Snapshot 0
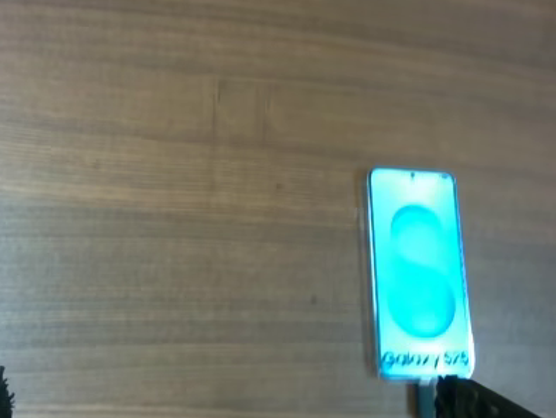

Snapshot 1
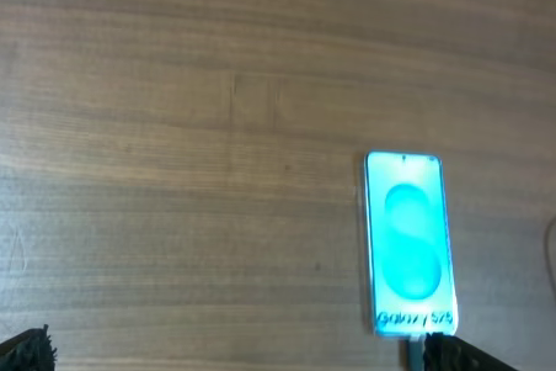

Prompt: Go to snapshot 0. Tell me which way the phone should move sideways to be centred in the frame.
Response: left

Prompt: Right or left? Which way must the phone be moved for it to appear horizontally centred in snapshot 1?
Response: left

